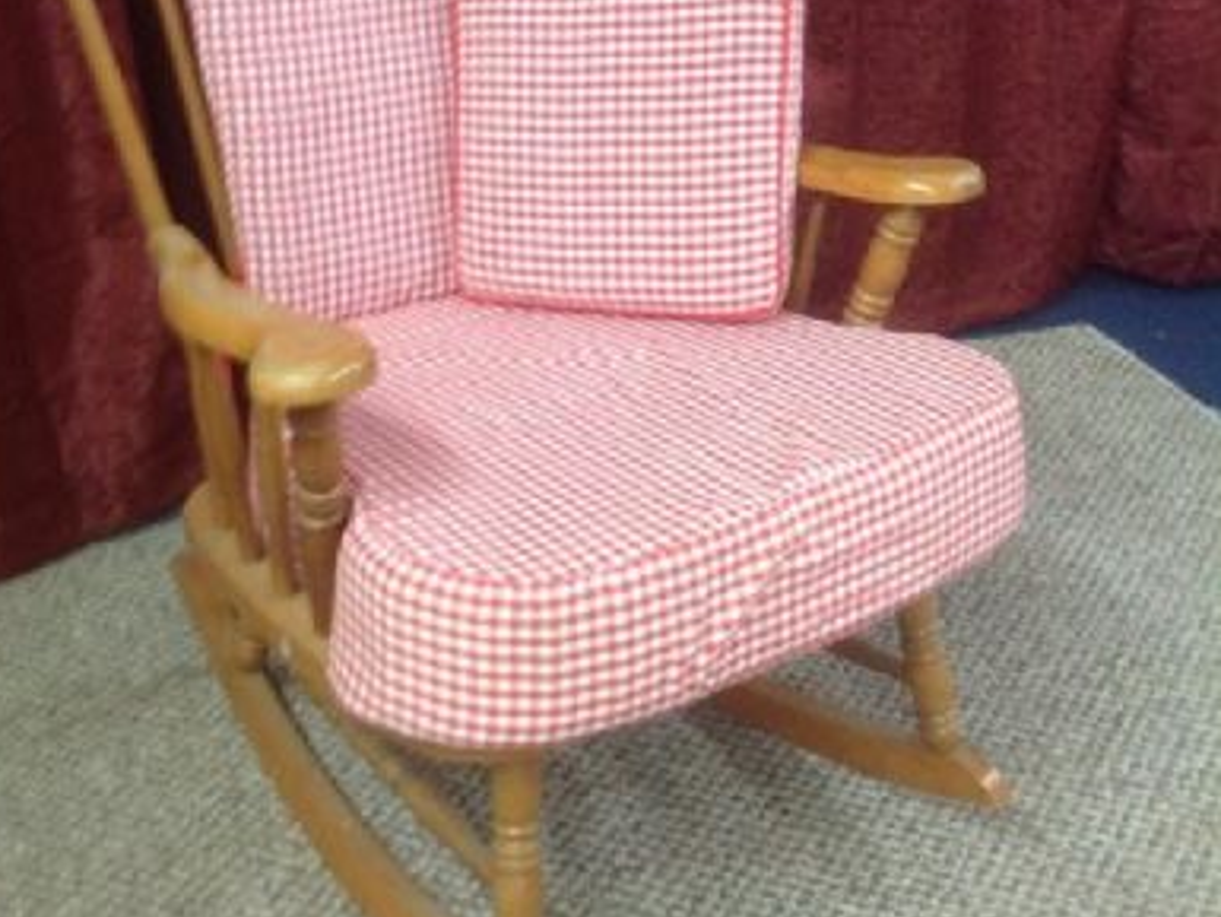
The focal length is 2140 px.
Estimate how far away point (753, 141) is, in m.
1.774
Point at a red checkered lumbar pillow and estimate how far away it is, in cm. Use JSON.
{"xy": [629, 134], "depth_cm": 178.9}
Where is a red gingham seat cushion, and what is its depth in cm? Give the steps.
Location: (642, 509)
Edges: (337, 579), (1016, 433)
Apparent size = sqrt((1016 - 337)^2 + (579 - 433)^2) = 695 px
Physical size: about 49.9 cm
Depth = focal length * physical size / apparent size = 2140 * 49.9 / 695 = 153.6 cm
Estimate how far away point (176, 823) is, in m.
1.840
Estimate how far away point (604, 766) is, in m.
1.891
